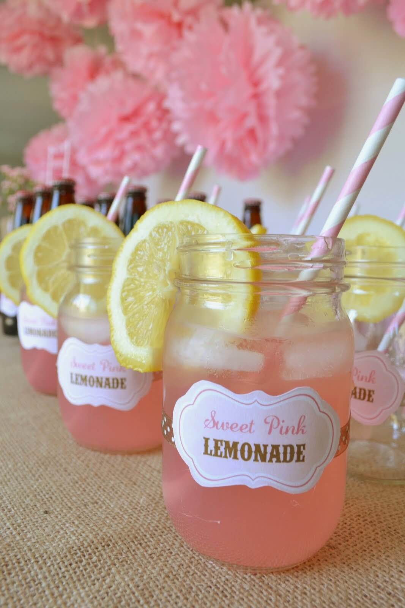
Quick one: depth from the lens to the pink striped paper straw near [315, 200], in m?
0.559 meters
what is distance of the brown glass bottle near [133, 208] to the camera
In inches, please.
32.1 inches
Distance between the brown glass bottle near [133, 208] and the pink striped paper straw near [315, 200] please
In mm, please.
302 millimeters
